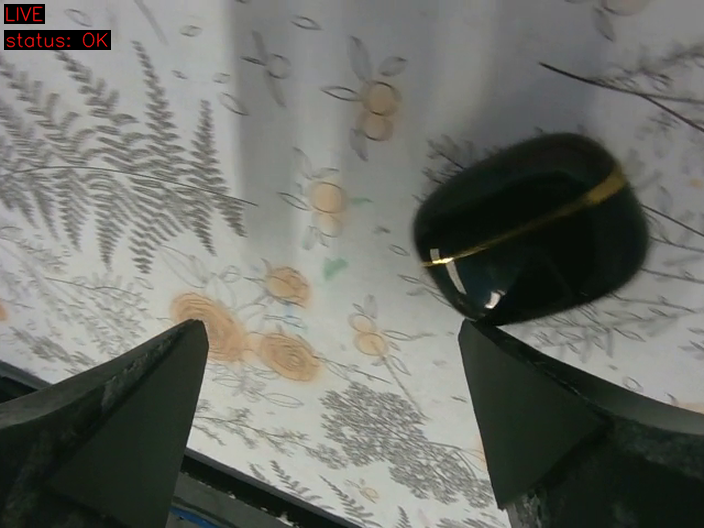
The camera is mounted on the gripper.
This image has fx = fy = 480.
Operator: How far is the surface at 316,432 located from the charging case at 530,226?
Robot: 6.3 in
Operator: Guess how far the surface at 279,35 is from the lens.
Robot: 5.1 in
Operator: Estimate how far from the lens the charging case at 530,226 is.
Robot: 4.3 in
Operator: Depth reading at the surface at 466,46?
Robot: 4.6 in
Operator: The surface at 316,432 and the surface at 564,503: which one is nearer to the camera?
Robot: the surface at 564,503
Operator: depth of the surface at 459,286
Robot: 5.0 in
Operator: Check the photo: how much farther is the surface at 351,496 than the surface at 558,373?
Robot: 5.9 in
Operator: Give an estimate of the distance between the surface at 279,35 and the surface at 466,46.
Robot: 2.0 in
